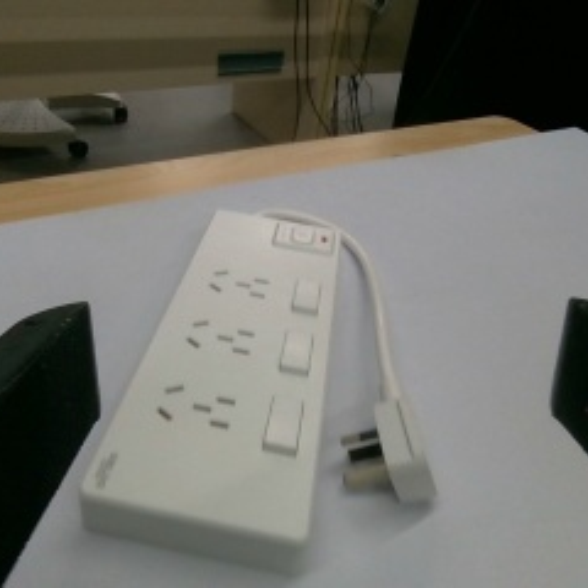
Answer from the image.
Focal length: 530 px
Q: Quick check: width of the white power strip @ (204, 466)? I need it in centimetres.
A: 8.3 centimetres wide.
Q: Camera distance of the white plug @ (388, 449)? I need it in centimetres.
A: Close to 21.2 centimetres.
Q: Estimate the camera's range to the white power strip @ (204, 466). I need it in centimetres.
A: About 20.4 centimetres from the camera.
